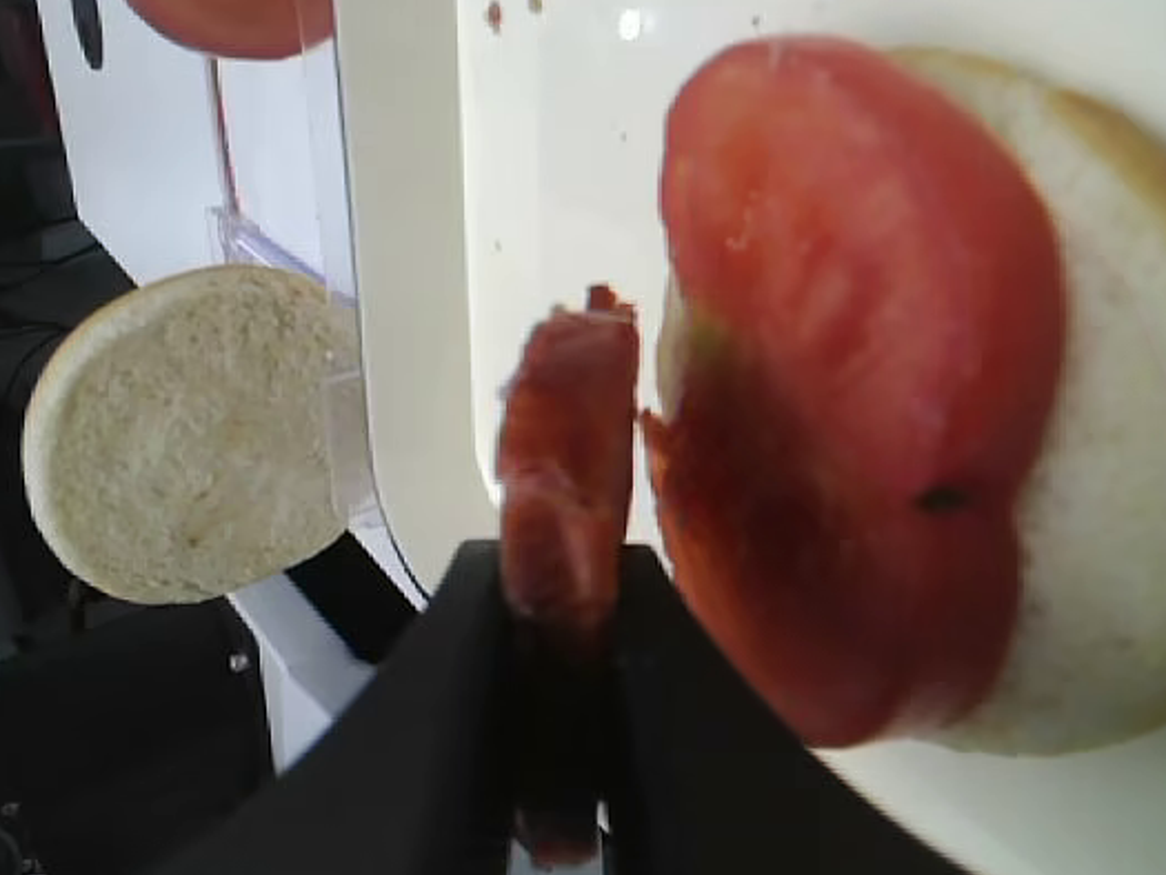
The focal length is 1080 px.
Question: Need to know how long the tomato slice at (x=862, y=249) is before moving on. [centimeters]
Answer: 8.5 cm

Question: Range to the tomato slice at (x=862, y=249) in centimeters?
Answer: 11.5 cm

